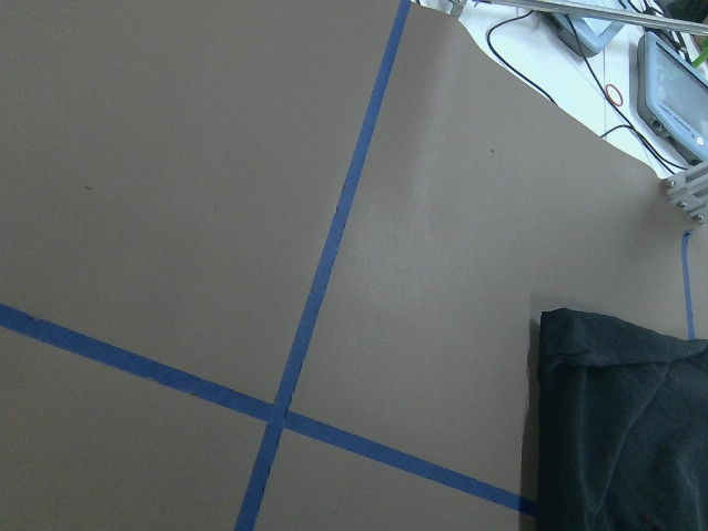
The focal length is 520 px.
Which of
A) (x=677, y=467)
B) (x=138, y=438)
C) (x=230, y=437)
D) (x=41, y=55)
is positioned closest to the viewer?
(x=138, y=438)

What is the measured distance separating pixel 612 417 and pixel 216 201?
33.2 centimetres

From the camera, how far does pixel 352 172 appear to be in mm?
379

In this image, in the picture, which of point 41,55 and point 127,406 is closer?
point 127,406

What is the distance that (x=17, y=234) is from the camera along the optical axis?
0.259 metres

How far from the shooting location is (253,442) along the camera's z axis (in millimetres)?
279

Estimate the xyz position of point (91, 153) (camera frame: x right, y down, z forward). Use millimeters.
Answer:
(-148, -63, 291)

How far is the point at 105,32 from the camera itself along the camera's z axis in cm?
32.1

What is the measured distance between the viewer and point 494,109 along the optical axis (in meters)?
0.491

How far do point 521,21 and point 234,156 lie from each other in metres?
0.639

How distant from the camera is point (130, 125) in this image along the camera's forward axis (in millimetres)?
308

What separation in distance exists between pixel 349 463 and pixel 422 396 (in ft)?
0.228

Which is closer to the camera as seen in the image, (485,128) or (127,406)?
(127,406)

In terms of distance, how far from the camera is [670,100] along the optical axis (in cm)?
89.8

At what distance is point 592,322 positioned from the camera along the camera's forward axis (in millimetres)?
422

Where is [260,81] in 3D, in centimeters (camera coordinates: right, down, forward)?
(-6.6, -13.0, 36.6)

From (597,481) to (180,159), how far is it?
362 mm

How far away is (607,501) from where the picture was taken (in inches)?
14.80

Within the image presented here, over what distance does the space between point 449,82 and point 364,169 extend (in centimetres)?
15.0

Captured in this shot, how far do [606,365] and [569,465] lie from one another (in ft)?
0.291

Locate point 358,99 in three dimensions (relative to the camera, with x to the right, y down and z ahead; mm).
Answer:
(4, -131, 408)

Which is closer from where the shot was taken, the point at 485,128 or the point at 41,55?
the point at 41,55

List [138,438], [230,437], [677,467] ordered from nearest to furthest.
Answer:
[138,438] < [230,437] < [677,467]
